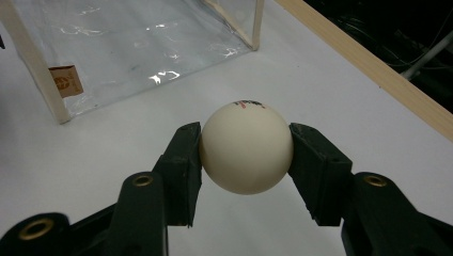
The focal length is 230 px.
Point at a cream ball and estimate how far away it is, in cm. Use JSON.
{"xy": [247, 146], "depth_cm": 7.2}
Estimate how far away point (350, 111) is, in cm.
28.4
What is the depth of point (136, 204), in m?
0.057
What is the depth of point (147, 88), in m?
0.254
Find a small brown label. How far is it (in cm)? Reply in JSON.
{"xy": [65, 80], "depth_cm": 18.9}
